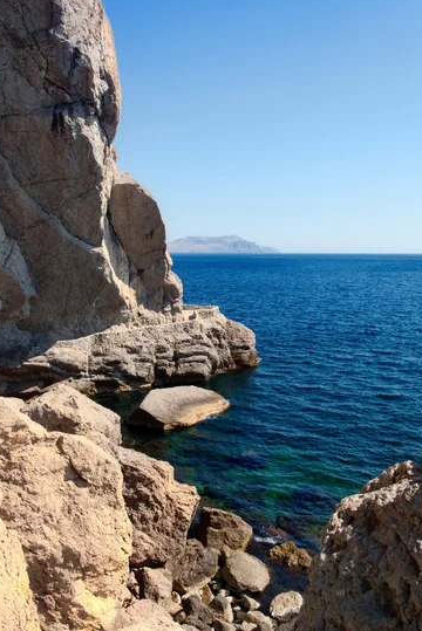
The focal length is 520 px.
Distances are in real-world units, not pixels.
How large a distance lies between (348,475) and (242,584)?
1020 centimetres

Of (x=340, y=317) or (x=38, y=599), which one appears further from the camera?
(x=340, y=317)

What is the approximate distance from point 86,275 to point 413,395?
2462 centimetres

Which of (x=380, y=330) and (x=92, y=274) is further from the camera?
(x=380, y=330)

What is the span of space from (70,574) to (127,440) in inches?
818

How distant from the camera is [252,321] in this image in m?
68.7

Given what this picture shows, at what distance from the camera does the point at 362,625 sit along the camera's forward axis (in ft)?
21.1

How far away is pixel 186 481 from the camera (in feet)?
83.0

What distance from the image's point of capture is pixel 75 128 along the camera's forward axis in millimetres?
32821

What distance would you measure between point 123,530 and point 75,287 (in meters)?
28.1

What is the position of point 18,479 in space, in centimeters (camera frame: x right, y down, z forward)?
(-347, 295, 938)

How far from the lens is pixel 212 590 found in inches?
682

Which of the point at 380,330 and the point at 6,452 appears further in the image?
the point at 380,330

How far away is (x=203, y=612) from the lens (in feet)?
50.3

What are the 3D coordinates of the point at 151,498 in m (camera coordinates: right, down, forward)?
(-1.85, 5.72, 16.24)

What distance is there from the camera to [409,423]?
3182 cm

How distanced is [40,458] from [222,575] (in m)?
11.1

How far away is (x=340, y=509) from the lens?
25.9ft

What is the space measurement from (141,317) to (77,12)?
20772 mm

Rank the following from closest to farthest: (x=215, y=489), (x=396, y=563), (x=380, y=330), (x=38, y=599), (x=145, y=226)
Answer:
(x=396, y=563) < (x=38, y=599) < (x=215, y=489) < (x=145, y=226) < (x=380, y=330)

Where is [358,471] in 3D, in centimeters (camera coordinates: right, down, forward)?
(744, 789, 2616)

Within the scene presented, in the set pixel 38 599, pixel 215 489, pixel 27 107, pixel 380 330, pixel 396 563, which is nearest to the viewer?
pixel 396 563

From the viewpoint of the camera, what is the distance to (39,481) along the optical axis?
31.1ft
